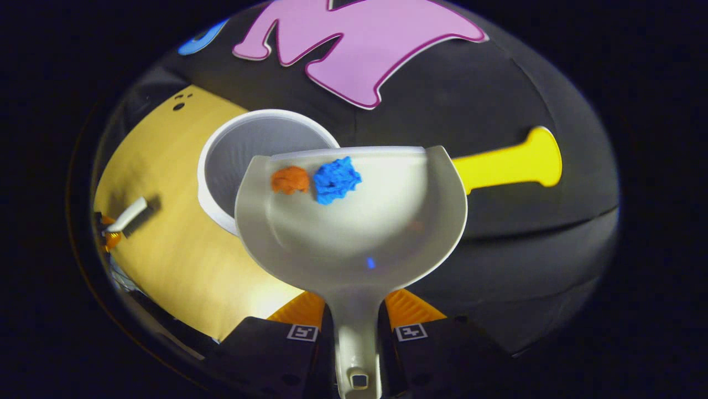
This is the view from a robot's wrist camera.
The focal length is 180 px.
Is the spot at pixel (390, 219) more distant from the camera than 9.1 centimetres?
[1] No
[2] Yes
2
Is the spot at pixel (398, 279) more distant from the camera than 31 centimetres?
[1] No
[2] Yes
1
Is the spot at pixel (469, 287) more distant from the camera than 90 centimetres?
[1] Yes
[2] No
2
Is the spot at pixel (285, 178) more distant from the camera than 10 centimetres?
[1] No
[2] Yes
2
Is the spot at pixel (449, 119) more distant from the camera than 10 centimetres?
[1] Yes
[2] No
1
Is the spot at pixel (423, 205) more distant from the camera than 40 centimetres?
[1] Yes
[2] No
2
